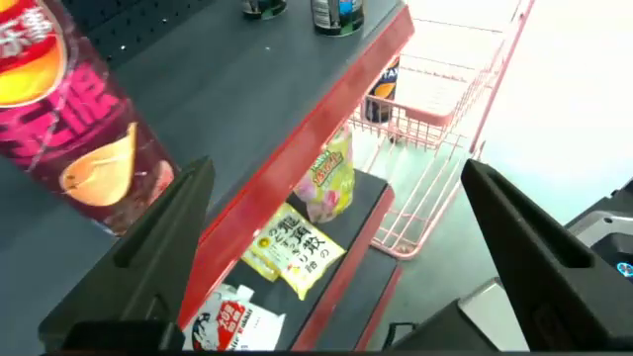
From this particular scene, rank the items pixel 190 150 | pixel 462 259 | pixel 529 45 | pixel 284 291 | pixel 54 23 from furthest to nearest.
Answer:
pixel 529 45 > pixel 462 259 > pixel 284 291 > pixel 190 150 > pixel 54 23

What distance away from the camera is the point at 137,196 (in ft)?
0.671

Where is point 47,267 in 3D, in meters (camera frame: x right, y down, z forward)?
(-0.218, 0.067, 0.264)

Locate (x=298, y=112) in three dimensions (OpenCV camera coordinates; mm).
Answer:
(-17, -72, 321)

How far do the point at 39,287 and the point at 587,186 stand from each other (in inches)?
65.09

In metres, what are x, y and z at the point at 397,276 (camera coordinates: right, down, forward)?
(0.273, 0.303, 1.077)

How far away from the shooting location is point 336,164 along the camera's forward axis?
0.663 metres

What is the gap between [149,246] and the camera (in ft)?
0.276

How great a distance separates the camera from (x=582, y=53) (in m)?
1.763

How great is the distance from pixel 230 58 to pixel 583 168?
4.983 ft

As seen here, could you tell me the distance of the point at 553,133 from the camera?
57.37 inches

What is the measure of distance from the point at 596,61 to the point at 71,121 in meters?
2.331

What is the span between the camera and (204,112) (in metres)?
0.348

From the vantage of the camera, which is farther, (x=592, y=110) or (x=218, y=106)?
(x=592, y=110)

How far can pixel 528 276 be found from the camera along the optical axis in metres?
0.089

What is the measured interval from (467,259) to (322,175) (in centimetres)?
79.0

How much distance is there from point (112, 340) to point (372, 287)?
103.2cm

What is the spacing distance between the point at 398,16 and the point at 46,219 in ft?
1.502

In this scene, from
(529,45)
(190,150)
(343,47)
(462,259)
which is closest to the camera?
(190,150)

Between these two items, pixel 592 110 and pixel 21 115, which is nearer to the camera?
pixel 21 115

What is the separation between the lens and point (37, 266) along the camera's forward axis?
0.267 metres

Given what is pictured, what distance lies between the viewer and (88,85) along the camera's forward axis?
0.524 feet
